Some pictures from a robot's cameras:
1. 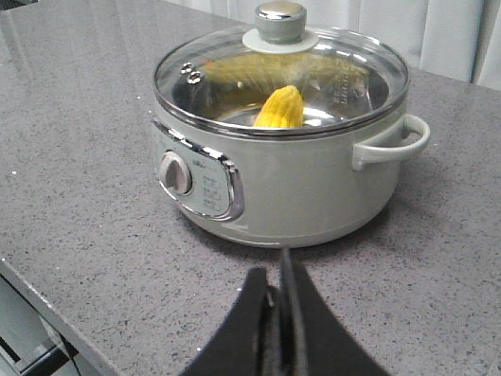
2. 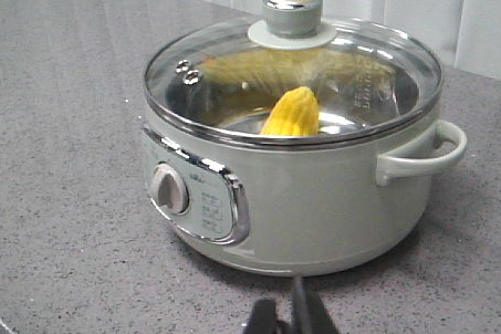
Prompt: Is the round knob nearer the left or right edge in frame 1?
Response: left

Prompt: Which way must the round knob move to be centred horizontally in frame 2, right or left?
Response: right

